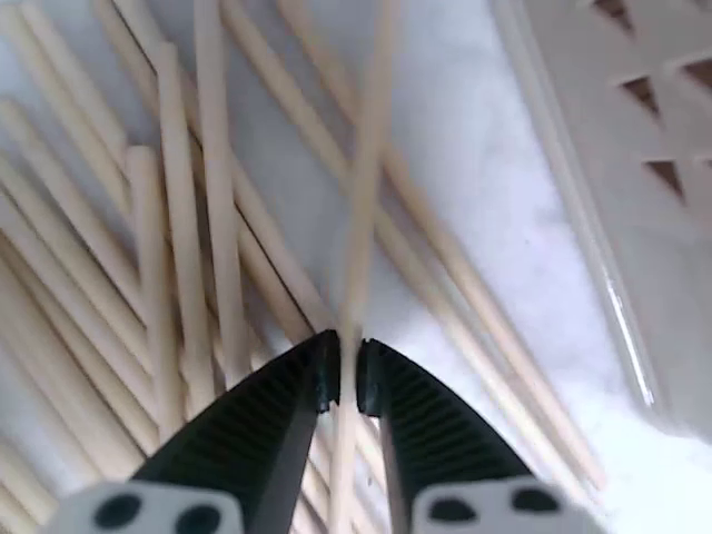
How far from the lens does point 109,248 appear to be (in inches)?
4.83

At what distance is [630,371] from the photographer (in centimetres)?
14.9

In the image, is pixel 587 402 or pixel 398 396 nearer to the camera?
pixel 398 396

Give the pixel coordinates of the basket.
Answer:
(623,167)

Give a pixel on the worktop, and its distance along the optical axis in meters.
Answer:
(467,134), 0.129 meters

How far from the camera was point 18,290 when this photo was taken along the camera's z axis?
0.12 meters

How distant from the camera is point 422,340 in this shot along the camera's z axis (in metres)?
0.14

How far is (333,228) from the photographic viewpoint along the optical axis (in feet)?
0.43

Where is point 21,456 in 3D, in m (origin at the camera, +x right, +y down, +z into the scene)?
(-0.091, 0.050, 0.132)

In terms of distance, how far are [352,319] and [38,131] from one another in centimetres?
8.7

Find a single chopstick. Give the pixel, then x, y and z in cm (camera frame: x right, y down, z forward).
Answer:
[367, 213], at (0.0, -1.4, 13.0)

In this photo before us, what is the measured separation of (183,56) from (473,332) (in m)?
0.10

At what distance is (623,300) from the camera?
14.2cm

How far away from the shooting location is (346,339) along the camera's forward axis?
0.14 m

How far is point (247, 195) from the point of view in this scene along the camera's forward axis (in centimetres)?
12.6

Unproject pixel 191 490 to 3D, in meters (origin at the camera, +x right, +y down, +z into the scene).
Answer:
(-0.027, 0.035, 0.079)

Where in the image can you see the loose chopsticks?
[179,223]

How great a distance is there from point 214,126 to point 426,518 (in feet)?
0.31

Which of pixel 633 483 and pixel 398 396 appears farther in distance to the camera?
pixel 633 483

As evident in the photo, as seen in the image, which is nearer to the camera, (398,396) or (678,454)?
(398,396)

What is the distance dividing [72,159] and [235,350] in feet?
0.20
